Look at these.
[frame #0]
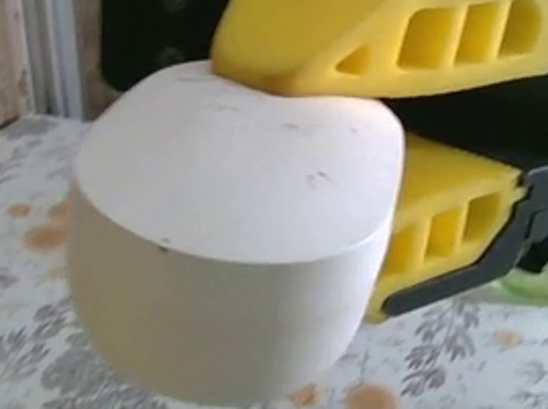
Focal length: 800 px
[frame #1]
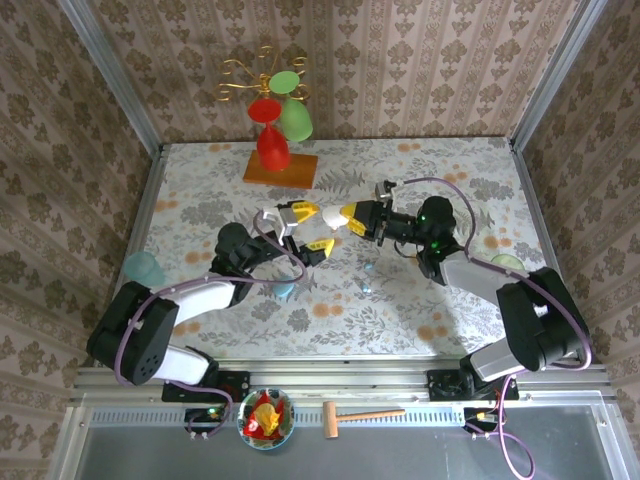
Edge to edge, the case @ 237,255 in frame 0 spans 1.4 inches.
